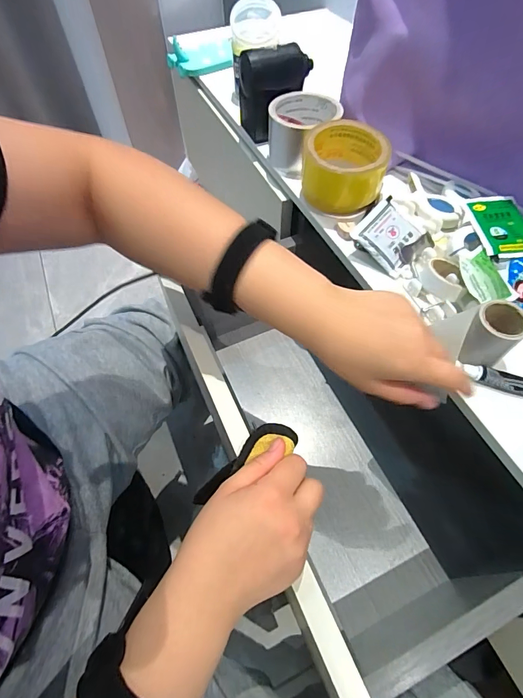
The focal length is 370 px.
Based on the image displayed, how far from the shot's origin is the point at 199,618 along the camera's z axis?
8.62 inches

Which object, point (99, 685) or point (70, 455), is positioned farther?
point (70, 455)

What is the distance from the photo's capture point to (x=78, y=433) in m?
0.45

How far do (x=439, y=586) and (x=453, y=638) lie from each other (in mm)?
152

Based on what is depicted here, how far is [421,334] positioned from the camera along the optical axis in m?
0.27

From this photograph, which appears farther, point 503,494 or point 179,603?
point 503,494

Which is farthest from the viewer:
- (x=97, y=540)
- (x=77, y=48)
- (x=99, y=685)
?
(x=77, y=48)

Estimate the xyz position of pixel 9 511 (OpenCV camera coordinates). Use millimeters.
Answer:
(-157, 101, 232)

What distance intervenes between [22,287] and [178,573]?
103.4 centimetres

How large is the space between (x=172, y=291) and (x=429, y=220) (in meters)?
0.30

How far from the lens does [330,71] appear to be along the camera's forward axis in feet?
2.72

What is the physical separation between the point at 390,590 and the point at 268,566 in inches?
10.54

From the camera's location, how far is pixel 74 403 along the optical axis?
464mm

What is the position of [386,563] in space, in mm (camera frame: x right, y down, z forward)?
(145, 249, 431)

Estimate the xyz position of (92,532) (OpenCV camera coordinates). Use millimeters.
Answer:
(-184, 199, 405)

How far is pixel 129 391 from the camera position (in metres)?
0.52

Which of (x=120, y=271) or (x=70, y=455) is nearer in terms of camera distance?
(x=70, y=455)

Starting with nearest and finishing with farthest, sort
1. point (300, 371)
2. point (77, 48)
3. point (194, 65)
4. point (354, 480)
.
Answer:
point (354, 480) < point (300, 371) < point (194, 65) < point (77, 48)

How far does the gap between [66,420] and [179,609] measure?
0.31 metres

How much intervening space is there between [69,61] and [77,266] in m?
0.52

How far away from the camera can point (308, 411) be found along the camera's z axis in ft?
1.74

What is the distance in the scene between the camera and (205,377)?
0.36 m

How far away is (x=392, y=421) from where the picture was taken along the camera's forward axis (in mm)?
510
